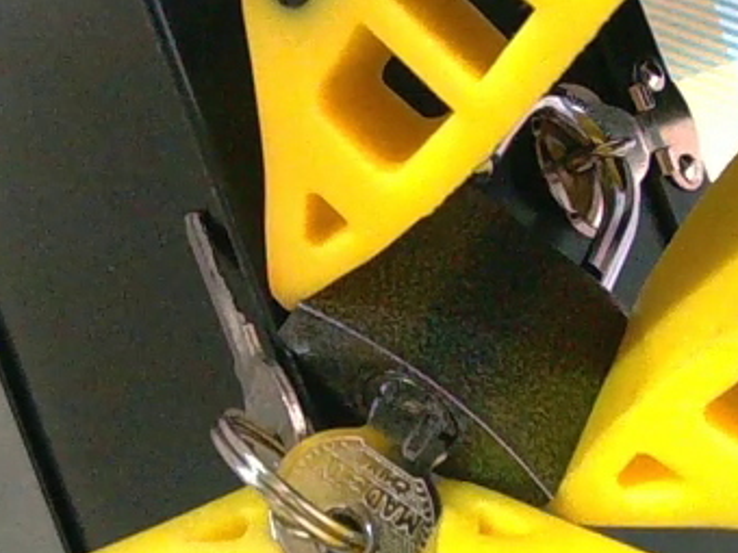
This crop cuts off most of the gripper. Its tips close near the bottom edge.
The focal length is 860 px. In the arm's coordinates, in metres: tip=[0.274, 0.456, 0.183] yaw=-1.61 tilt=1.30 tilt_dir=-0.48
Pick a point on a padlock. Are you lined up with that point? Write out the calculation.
Padlock: at (456, 345)
Where the gripper would land if it went straight down: (361, 528)
Offset right in the image ~ -0.009 m (as if seen from straight overhead; perspective puts the point's pixel right of the landing spot)
Offset up in the image ~ 0.015 m
Image right, in the arm's axes = (cos(yaw), sin(yaw)) = (cos(-1.61), sin(-1.61)) = (-0.039, -0.999)
Image up, in the arm's axes = (-sin(yaw), cos(yaw)) = (0.999, -0.039)
Move = offset right * image right + offset up * image up = -0.009 * (-0.039, -0.999) + 0.015 * (0.999, -0.039) = (0.015, 0.008) m
Goal = tip + move = (0.274, 0.456) + (0.015, 0.008) = (0.289, 0.464) m
Distance to move = sqrt(0.015**2 + 0.008**2) = 0.017 m
Lined up (within 0.02 m)? 0.017 < 0.02, so yes
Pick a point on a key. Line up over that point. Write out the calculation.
Key: at (380, 517)
Where the gripper would land if it went straight down: (361, 528)
Offset right in the image ~ -0.010 m (as if seen from straight overhead; perspective puts the point's pixel right of the landing spot)
Offset up in the image ~ -0.001 m
Image right, in the arm's axes = (cos(yaw), sin(yaw)) = (cos(-1.61), sin(-1.61)) = (-0.039, -0.999)
Image up, in the arm's axes = (-sin(yaw), cos(yaw)) = (0.999, -0.039)
Move = offset right * image right + offset up * image up = -0.010 * (-0.039, -0.999) + (-0.001) * (0.999, -0.039) = (-0.001, 0.010) m
Goal = tip + move = (0.274, 0.456) + (-0.001, 0.010) = (0.273, 0.466) m
Distance to move = sqrt((-0.001)**2 + 0.010**2) = 0.010 m
Lined up before the move (within 0.02 m)? 0.010 < 0.02, so yes
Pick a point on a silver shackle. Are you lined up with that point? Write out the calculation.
Silver shackle: at (626, 215)
Where the gripper would land if it went straight down: (361, 528)
Offset right in the image ~ 0.045 m
Offset up in the image ~ 0.057 m
Image right, in the arm's axes = (cos(yaw), sin(yaw)) = (cos(-1.61), sin(-1.61)) = (-0.039, -0.999)
Image up, in the arm's axes = (-sin(yaw), cos(yaw)) = (0.999, -0.039)
Move = offset right * image right + offset up * image up = 0.045 * (-0.039, -0.999) + 0.057 * (0.999, -0.039) = (0.055, -0.047) m
Goal = tip + move = (0.274, 0.456) + (0.055, -0.047) = (0.329, 0.409) m
Distance to move = sqrt(0.055**2 + (-0.047)**2) = 0.072 m
Lined up (within 0.02 m)? 0.072 >= 0.02, so no
